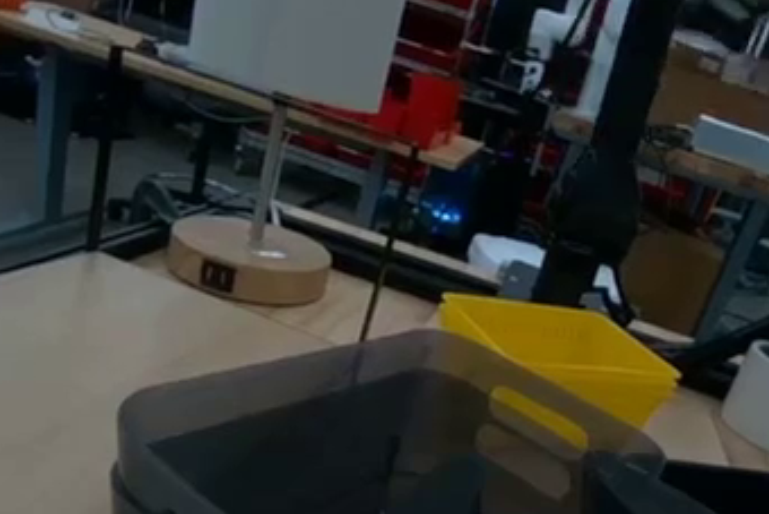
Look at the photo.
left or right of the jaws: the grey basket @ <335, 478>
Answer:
Left.
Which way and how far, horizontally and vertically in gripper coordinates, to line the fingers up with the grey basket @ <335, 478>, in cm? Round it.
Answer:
Left 8 cm; down 12 cm.
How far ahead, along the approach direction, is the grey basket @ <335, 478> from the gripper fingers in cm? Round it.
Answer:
22 cm.
